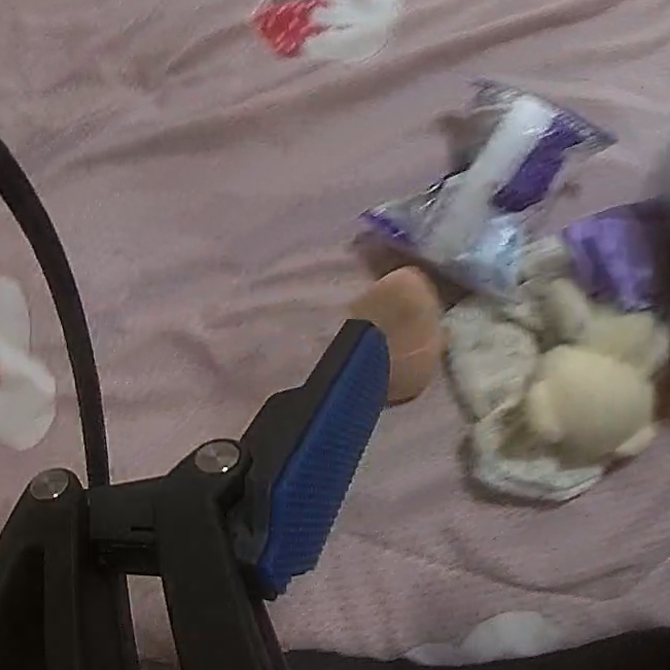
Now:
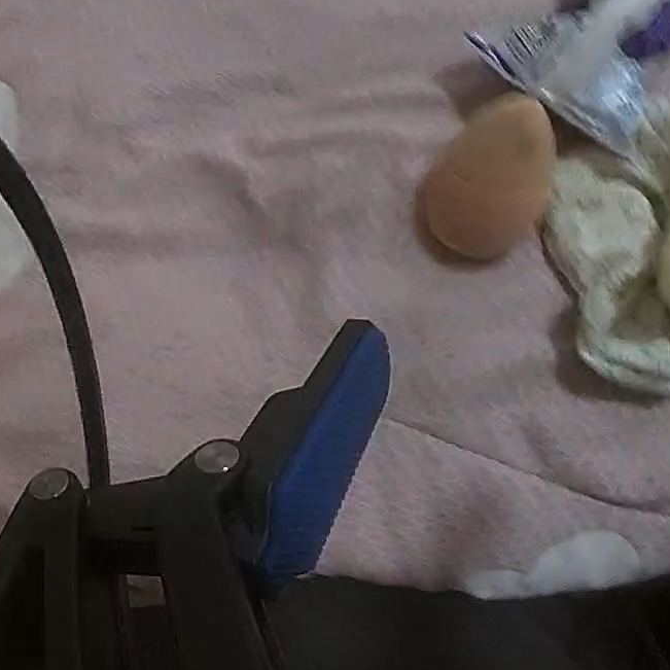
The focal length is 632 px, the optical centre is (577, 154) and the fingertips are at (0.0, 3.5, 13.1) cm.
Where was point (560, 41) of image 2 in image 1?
[437, 210]
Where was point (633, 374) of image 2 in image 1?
[525, 487]
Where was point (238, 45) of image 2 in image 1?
[188, 232]
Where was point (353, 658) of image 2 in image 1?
out of view
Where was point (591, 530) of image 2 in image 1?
[512, 611]
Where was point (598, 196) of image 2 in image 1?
[487, 337]
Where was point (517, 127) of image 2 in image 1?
[395, 298]
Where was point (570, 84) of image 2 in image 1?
[451, 246]
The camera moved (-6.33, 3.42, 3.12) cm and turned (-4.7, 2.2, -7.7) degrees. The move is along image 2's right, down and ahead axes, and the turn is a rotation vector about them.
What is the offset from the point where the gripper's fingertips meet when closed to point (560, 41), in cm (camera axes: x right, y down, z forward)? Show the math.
Match in image 1: (437, 210)
Lens distortion: small
Without the rotation = (437, 210) rotated by (4.7, -2.2, 7.7) degrees = (409, 137)
Parallax in x = 409 - 560 = -151 px
Pixels from centre = 409 - 577 = -168 px
Depth = (focal length * move right - pixels from centre * move ahead) / parallax = (632 * (-6.33) - (-168) * 3.12) / (-151) = (-4000.56 - (-524.16)) / (-151) = -3476.4 / (-151) = 23.0 cm
Right of the camera = (x - centre x) * depth / focal length = (560 - 577) * 23.0 / 632 = -0.6 cm
Down from the camera = (y - centre y) * depth / focal length = (41 - 154) * 23.0 / 632 = -4.1 cm
From the fingertips = (right, down, depth) - fingertips = (-0.6, -4.1, 23.0) - (0.0, 3.5, 13.1) = (-0.6, -7.6, 9.9) cm
Would closing now pinch that exact spot? no
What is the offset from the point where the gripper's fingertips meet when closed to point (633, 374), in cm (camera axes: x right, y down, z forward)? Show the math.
Match in image 1: (525, 487)
Lens distortion: too large to triangulate
Depth: about 19.6 cm
Right of the camera: about 1.8 cm
Down from the camera: about 7.1 cm
From the fingertips = (right, down, depth) - fingertips = (1.8, 7.1, 19.6) - (0.0, 3.5, 13.1) = (1.8, 3.6, 6.5) cm
Would closing now pinch that exact spot? no
